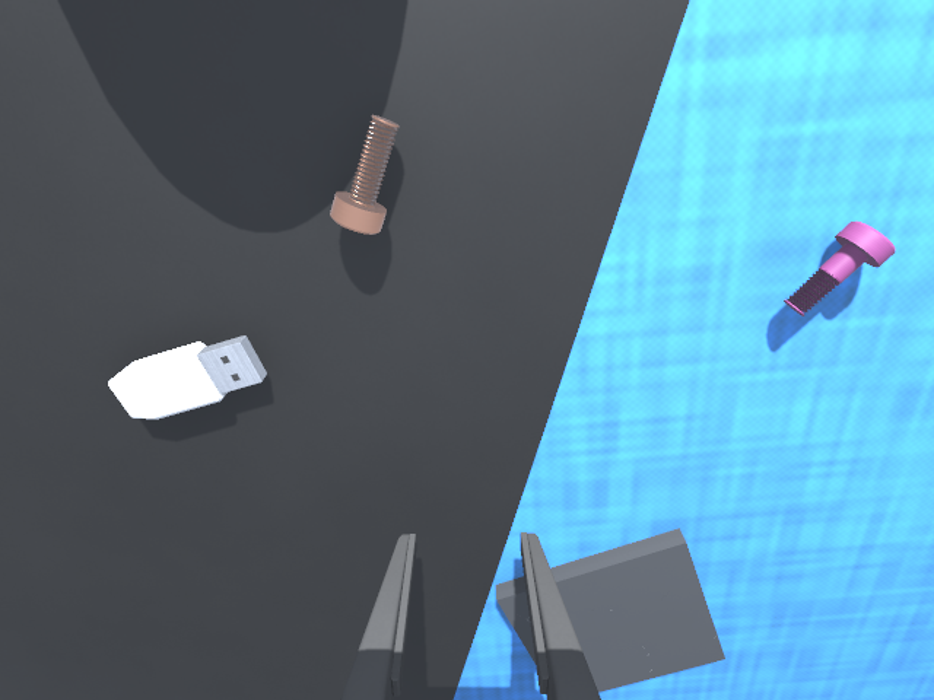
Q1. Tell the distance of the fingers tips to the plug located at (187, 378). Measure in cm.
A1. 8.6 cm.

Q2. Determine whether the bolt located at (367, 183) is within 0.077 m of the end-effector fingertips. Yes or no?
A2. No.

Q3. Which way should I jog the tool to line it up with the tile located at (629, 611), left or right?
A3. Right.

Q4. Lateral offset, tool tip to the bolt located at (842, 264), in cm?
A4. Right: 8.6 cm.

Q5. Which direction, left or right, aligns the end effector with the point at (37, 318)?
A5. Left.

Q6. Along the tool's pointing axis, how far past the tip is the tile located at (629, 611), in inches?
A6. 0.5 in.

